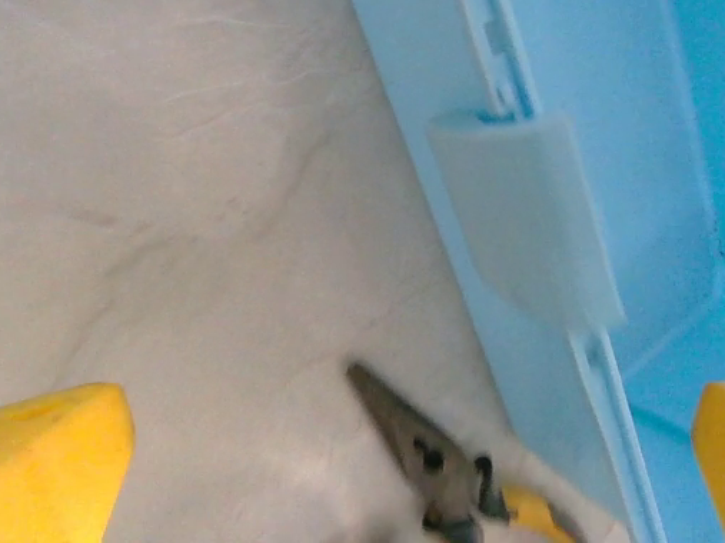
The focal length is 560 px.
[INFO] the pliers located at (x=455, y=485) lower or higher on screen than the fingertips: lower
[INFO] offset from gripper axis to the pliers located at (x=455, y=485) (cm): right by 1.6 / down by 10.1
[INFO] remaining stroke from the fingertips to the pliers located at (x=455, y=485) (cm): 6.3
